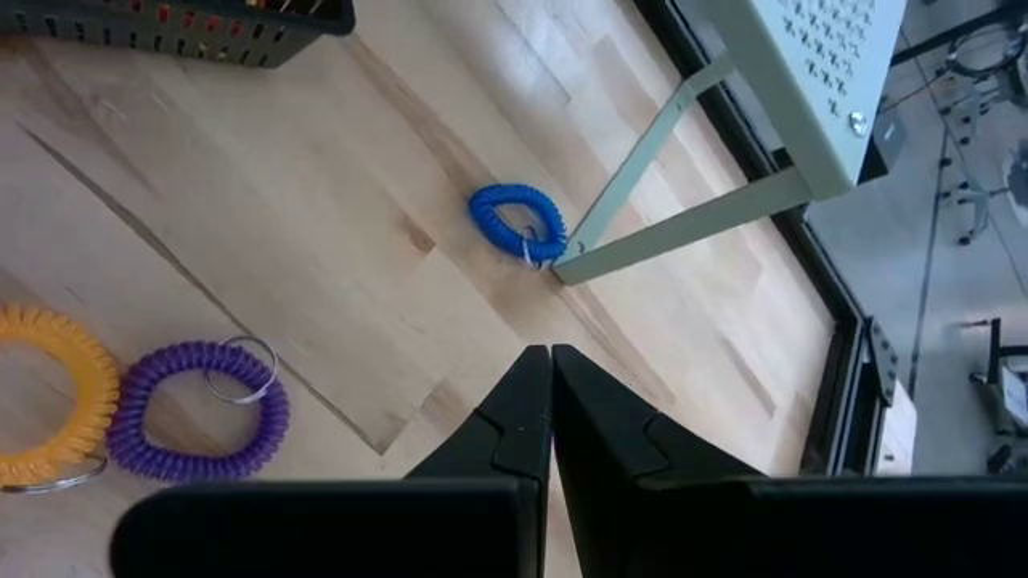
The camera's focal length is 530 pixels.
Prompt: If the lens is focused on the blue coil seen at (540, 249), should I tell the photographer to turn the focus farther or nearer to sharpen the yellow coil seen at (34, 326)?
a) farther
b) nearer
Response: b

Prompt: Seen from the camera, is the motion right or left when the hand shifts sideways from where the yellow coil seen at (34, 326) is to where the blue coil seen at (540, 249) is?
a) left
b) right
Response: b

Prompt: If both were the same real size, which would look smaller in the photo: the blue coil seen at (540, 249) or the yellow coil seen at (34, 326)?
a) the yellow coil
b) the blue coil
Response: b

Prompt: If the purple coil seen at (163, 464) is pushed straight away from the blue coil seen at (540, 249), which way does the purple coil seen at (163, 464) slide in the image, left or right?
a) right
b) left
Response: b

